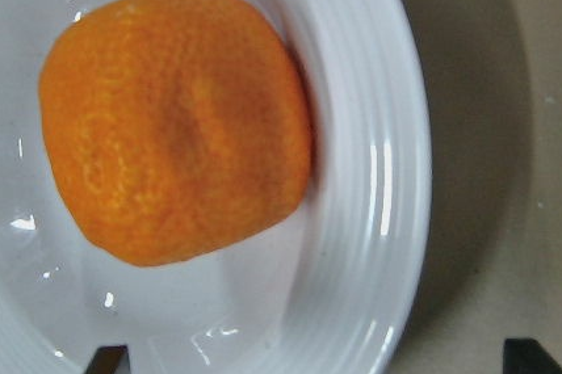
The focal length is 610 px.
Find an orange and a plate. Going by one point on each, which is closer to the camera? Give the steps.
Orange: at (176, 122), depth ≈ 13.7 cm
Plate: at (260, 339), depth ≈ 18.4 cm
Comparison: 13.7 < 18.4
Answer: orange
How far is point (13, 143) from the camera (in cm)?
24.6
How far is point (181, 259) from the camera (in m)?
0.153
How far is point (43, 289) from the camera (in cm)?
23.8
